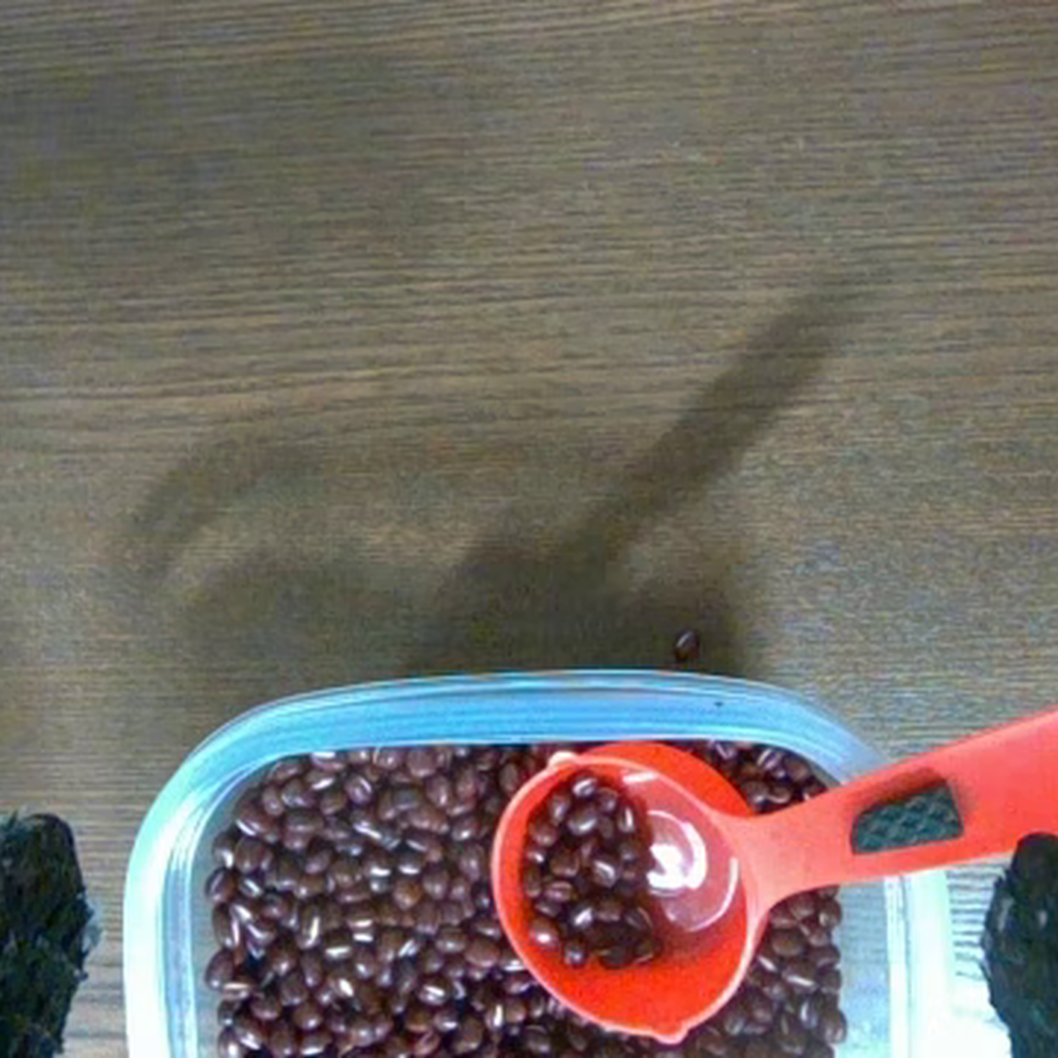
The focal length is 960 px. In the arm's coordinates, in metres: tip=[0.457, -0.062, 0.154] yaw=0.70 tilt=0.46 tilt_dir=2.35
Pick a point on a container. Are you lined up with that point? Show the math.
Container: at (568, 706)
Where the gripper would land: (571, 719)
Offset right in the picture ≈ 0.000 m
Offset up in the picture ≈ 0.003 m
Picture right, in the arm's axes = (cos(yaw), sin(yaw)) = (cos(0.70), sin(0.70)) = (0.765, 0.644)
Picture up, in the arm's axes = (-sin(yaw), cos(yaw)) = (-0.644, 0.765)
Move = offset right × picture right + offset up × picture up = 0.000 × (0.765, 0.644) + 0.003 × (-0.644, 0.765) = (-0.002, 0.002) m
New position = tip + move = (0.457, -0.062) + (-0.002, 0.002) = (0.455, -0.060) m
Length of the move = √((-0.002)² + 0.002²) = 0.003 m
Lined up (within 0.02 m)? 0.003 < 0.02, so yes
